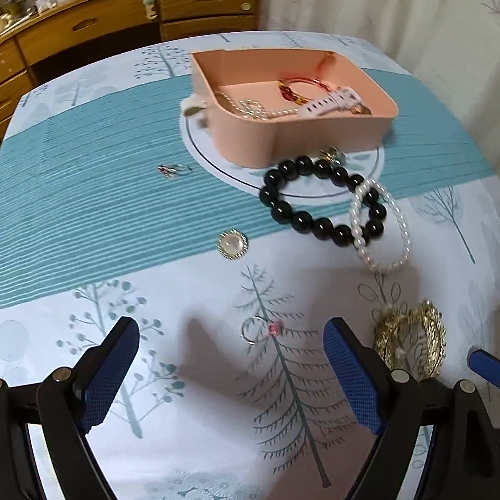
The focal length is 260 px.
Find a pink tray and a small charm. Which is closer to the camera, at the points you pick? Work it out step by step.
Pink tray: at (247, 73), depth ≈ 24.0 cm
Small charm: at (233, 243), depth ≈ 17.8 cm
Compare the depths: 17.8 < 24.0
Closer to the camera: small charm
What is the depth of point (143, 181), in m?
0.198
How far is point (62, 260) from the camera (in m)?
0.171
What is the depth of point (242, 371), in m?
0.145
